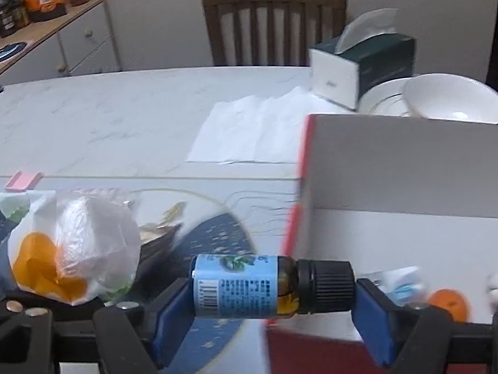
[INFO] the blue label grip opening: 28 mm.
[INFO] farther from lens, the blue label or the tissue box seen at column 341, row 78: The tissue box.
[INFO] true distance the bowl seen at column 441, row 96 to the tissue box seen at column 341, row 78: 150 mm.
